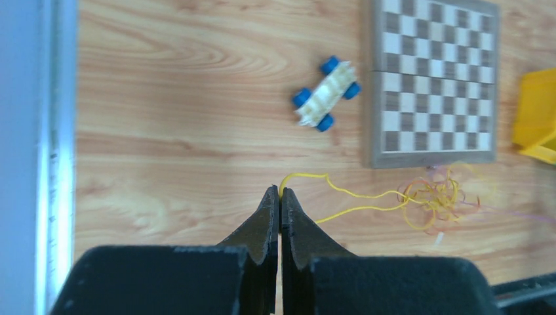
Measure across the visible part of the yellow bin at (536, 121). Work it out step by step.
True span: about 17.0 cm
Opposite edges: (534, 72), (534, 157)
Span in pixels = 157 - 72 = 85 px
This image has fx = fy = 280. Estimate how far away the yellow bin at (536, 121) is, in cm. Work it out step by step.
Distance from the camera = focal length * true span / span in pixels = 280 * 17.0 / 85 = 56.0 cm
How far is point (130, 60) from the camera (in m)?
0.315
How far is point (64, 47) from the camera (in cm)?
29.6
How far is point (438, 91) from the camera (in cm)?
46.2
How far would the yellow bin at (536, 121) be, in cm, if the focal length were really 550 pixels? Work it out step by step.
Distance from the camera = focal length * true span / span in pixels = 550 * 17.0 / 85 = 110.0 cm
